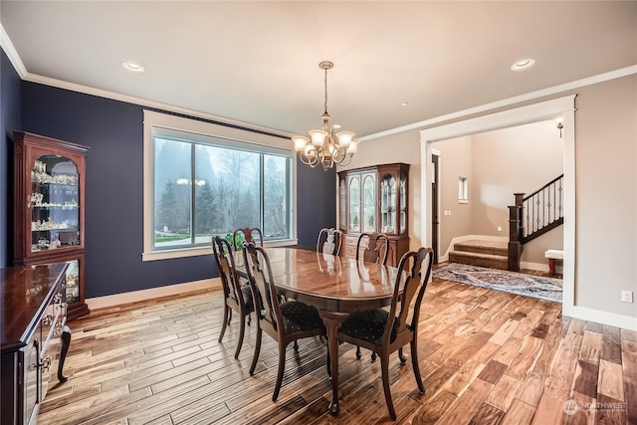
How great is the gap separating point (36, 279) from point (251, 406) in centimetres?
159

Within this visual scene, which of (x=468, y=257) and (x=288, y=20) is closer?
(x=288, y=20)

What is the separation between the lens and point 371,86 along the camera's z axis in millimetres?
3186

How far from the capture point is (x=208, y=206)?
450 cm

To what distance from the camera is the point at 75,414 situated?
1703mm

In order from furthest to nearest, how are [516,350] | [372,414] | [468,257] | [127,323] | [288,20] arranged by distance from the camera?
[468,257]
[127,323]
[516,350]
[288,20]
[372,414]

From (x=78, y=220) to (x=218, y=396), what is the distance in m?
2.65

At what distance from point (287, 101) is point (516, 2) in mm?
2497

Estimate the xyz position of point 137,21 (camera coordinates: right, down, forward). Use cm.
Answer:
(-138, -146, 210)

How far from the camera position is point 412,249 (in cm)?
479

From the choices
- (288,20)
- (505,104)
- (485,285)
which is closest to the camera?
(288,20)

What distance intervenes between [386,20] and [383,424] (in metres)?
2.74

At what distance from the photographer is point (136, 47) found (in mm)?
2438

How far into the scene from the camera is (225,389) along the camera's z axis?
6.38 ft

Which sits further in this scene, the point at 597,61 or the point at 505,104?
the point at 505,104

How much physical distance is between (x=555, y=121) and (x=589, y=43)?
4624 millimetres

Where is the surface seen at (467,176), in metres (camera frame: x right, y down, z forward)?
(3.97, -0.96, 7.32)

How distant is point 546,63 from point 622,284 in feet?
8.02

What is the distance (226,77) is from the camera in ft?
9.80

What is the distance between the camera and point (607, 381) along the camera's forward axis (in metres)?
2.01

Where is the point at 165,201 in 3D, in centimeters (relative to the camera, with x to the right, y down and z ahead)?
(-228, -16, 409)

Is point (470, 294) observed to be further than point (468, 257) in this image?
No

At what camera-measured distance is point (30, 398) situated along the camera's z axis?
1188 millimetres
